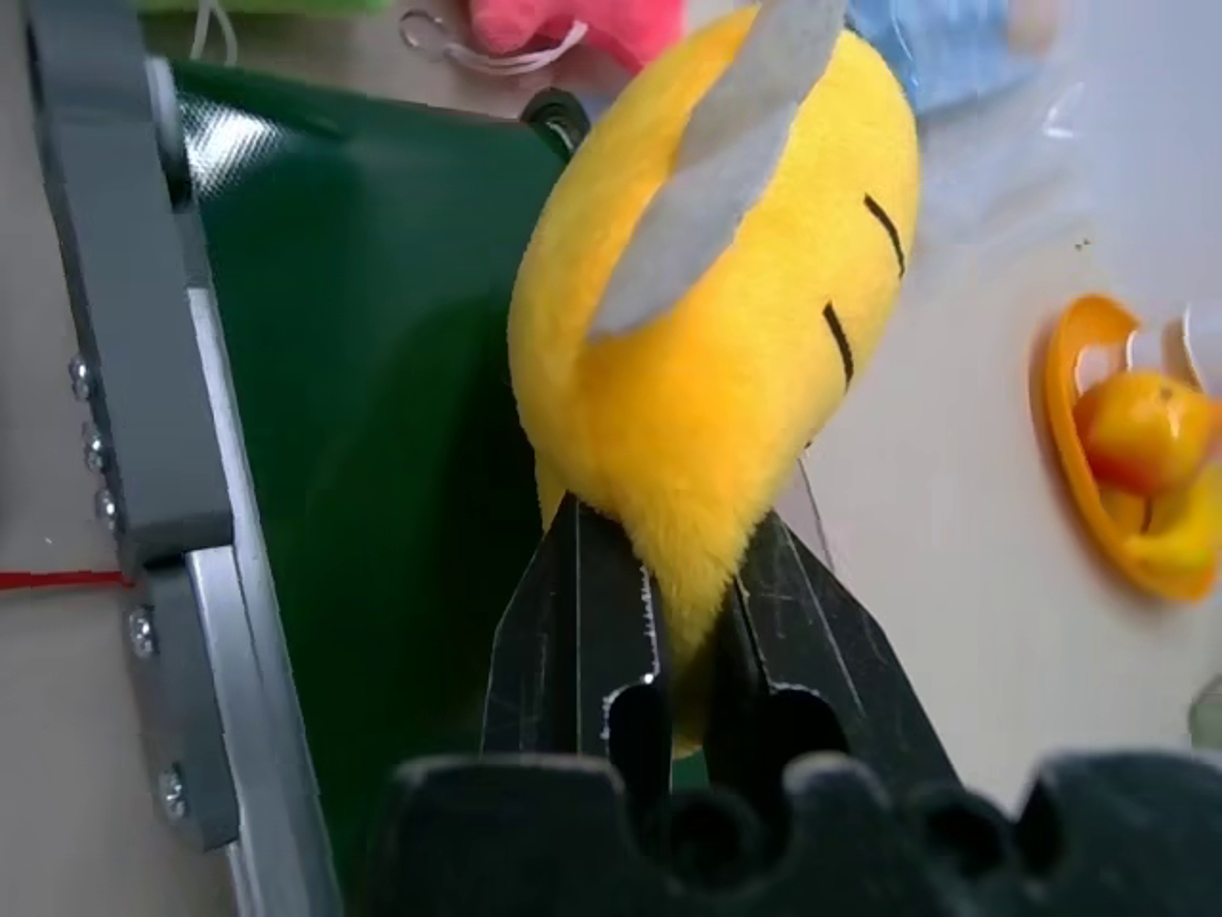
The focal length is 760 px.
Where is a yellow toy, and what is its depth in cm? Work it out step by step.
Position in the image: (791, 218)
Opposite edges: (522, 264), (835, 405)
Apparent span = √((835 - 522)² + (405 - 264)²) = 343 px
True span ≈ 4.2 cm
Distance = focal length × true span / apparent span = 760 × 4.2 / 343 = 9.3 cm
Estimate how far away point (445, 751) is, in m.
0.112
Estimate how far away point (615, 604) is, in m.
0.068
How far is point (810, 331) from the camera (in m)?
0.083
